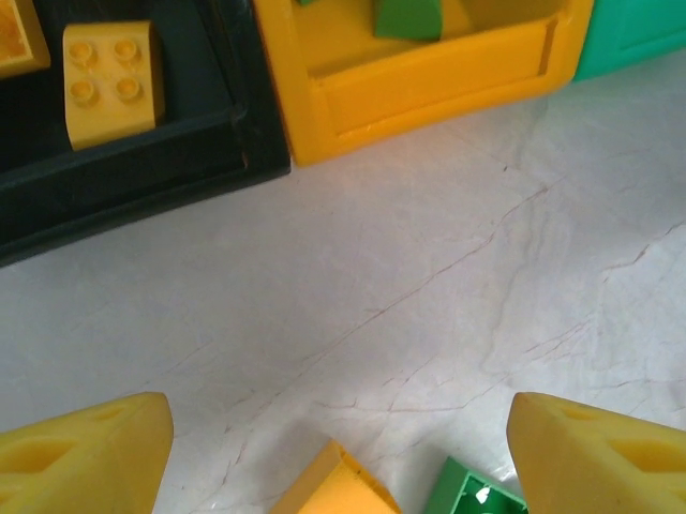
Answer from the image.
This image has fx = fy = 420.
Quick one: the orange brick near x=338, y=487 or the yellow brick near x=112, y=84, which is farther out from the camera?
Probably the yellow brick.
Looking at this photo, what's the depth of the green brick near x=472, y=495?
Estimated at 14.9 cm.
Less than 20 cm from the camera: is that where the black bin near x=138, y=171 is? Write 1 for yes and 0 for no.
1
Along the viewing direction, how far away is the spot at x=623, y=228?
Depth: 19.5 cm.
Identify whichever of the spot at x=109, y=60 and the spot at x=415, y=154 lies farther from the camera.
Looks like the spot at x=415, y=154.
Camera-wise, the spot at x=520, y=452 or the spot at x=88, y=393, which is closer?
The spot at x=520, y=452 is nearer.
